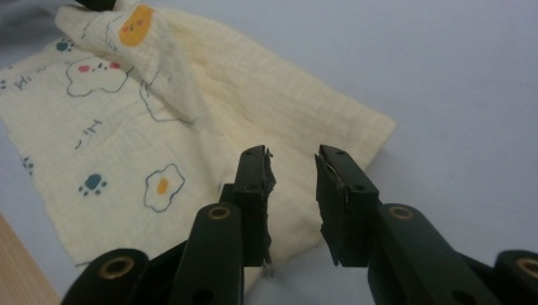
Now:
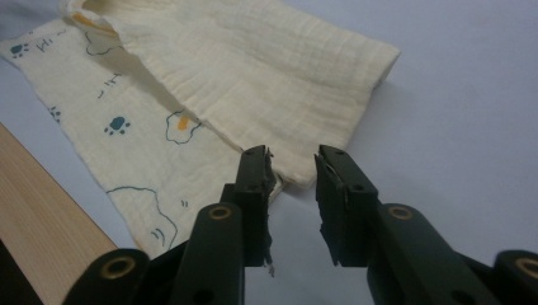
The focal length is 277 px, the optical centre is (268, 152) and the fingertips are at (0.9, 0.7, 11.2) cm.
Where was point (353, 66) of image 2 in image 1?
[345, 143]
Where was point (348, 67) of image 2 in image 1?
[339, 143]
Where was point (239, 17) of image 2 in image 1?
[227, 69]
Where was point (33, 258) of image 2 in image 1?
out of view
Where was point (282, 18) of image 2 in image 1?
[272, 75]
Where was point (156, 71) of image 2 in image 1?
[141, 119]
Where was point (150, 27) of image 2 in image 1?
[138, 67]
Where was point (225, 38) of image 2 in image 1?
[213, 90]
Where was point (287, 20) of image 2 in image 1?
[277, 79]
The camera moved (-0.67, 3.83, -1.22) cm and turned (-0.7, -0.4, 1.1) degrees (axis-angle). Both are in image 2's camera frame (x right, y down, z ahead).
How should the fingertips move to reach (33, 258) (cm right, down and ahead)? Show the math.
Same point in image 1: out of view, so can't triangulate
Depth by eye ≈ 17.0 cm
Right of the camera ≈ -14.6 cm
Down from the camera ≈ 6.6 cm
From the fingertips = (right, down, depth) − fingertips = (-14.6, 6.6, 17.0) − (0.9, 0.7, 11.2) = (-15.5, 5.9, 5.8) cm
Between the fingers? no
